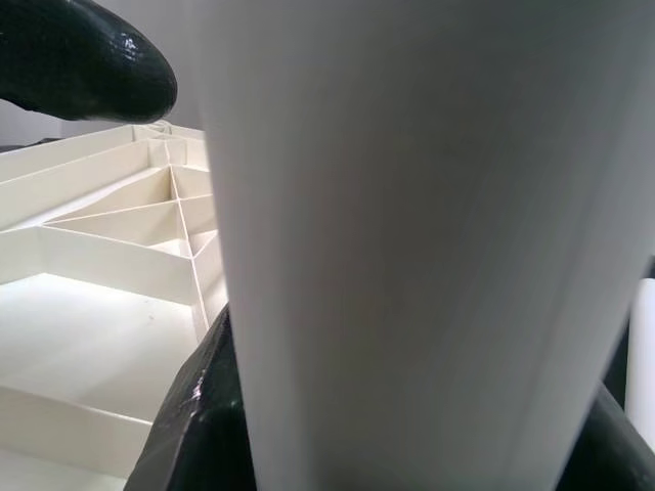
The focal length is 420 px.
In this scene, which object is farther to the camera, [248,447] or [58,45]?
[58,45]

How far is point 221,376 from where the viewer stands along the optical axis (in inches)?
2.45

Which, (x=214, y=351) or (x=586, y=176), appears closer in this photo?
(x=586, y=176)

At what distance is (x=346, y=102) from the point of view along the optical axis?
4.2 cm

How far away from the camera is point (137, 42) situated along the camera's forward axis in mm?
92

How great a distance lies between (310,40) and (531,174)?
0.088 ft

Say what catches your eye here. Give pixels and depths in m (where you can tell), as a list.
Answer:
- leg (409,225): 0.046 m
- ribbed underside (92,286)

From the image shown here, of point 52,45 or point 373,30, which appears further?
point 52,45

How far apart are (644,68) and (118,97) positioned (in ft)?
0.314

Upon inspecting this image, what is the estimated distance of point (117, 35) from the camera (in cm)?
8.9

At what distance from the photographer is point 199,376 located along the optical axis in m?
0.062

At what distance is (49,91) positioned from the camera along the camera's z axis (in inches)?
3.57

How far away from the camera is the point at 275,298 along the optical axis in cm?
5.3

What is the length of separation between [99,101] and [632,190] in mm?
101

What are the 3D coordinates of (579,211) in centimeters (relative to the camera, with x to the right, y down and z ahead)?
(2.8, -0.3, 4.6)

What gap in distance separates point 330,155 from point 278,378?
3.2 centimetres

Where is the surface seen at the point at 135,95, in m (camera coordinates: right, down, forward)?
(-0.044, -0.033, 0.094)

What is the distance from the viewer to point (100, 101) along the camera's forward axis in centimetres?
9.2
